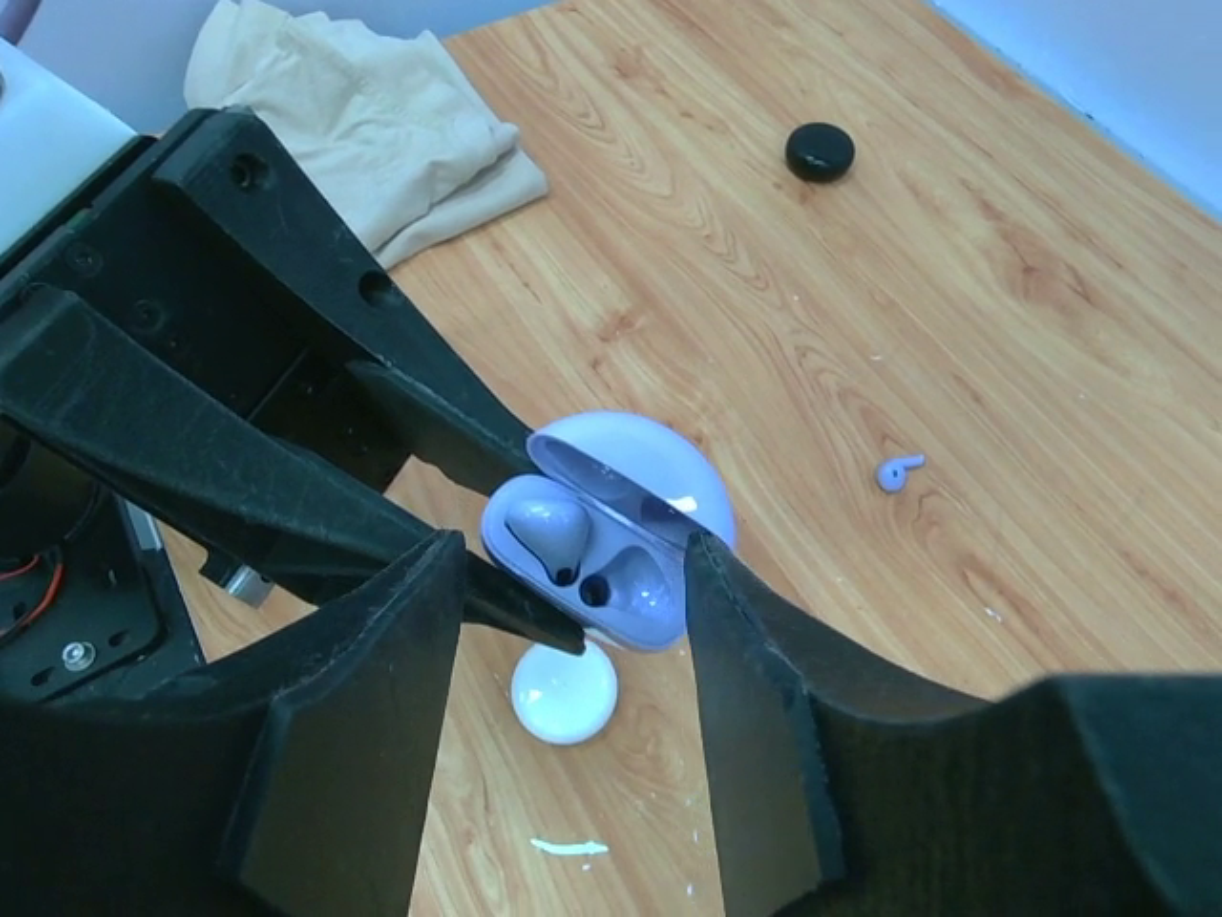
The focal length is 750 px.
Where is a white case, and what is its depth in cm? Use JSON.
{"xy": [562, 692], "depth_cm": 34.1}
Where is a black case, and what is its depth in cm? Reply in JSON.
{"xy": [823, 148], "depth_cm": 52.5}
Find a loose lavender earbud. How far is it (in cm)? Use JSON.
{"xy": [898, 467], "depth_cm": 41.1}
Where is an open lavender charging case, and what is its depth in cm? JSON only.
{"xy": [594, 562], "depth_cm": 15.1}
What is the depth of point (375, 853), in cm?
9.1
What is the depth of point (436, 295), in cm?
47.4
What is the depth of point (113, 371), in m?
0.130
